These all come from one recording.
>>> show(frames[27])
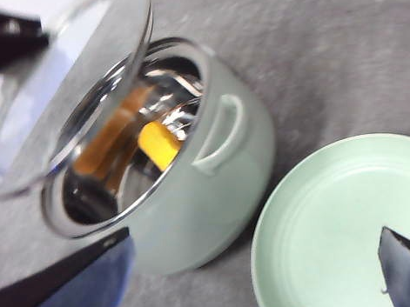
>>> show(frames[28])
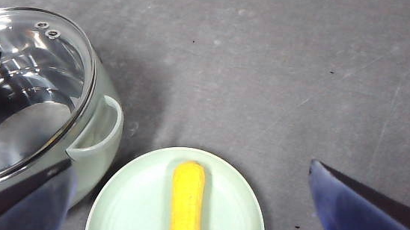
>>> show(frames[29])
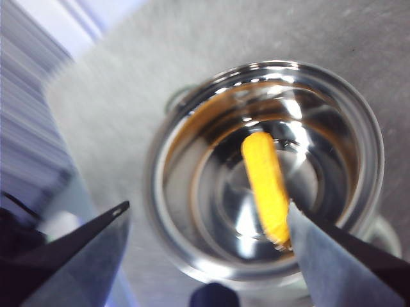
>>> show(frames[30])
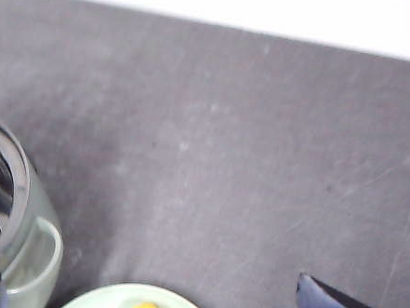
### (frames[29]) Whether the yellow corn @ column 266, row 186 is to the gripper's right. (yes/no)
yes

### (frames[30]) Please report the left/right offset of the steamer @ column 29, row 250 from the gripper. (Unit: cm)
Lining my fingers up with the steamer @ column 29, row 250 takes a sideways move of 9.9 cm left.

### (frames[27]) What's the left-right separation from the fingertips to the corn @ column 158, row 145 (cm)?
Seen from the wrist camera, the corn @ column 158, row 145 is offset from the fingertips by 10.8 cm left.

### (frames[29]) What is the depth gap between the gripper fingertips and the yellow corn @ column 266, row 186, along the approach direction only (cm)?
Along the gripper's pointing direction, the yellow corn @ column 266, row 186 lies ahead of the fingertips by 17.5 cm.

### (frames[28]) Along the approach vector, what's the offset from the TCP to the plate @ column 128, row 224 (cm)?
The forward distance from the fingertips along the approach axis to the plate @ column 128, row 224 is 20.5 cm.

